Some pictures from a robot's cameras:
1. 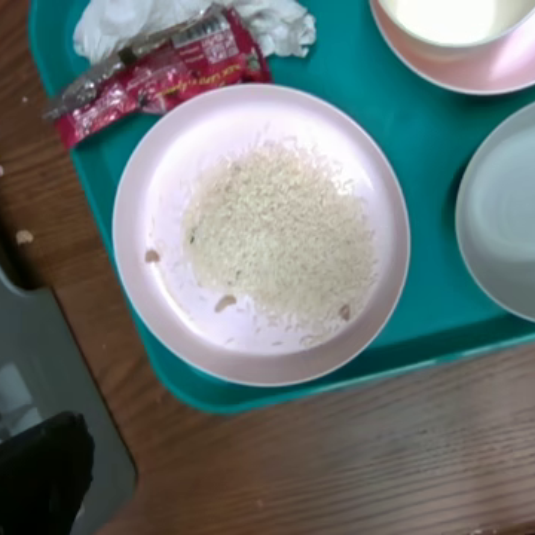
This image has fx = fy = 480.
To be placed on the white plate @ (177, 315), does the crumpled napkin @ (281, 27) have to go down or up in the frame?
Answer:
Down.
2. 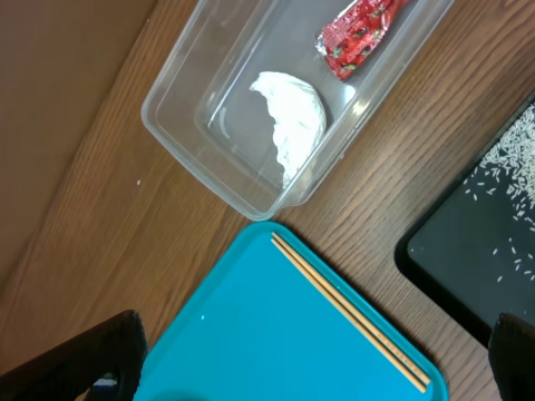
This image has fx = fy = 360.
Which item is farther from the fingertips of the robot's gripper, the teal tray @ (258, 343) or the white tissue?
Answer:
The teal tray.
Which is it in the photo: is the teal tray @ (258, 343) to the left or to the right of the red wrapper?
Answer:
Left.
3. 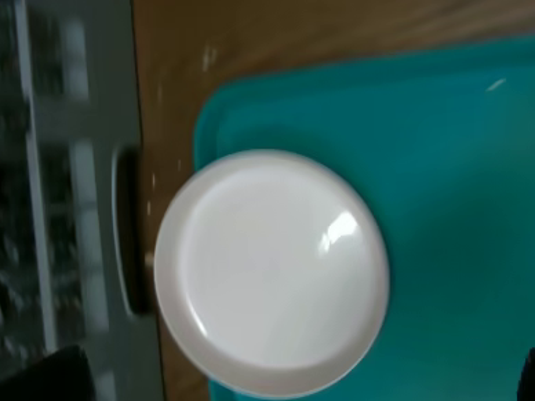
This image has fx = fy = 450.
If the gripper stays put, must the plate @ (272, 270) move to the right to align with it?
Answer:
Yes.
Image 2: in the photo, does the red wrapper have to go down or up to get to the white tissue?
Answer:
Down.
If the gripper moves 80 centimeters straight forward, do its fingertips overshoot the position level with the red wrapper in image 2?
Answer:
Yes.
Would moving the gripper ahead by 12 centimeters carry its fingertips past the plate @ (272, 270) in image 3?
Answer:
No.
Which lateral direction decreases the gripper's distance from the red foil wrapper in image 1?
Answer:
Left.
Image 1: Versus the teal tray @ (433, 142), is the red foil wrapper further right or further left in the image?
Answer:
Left.
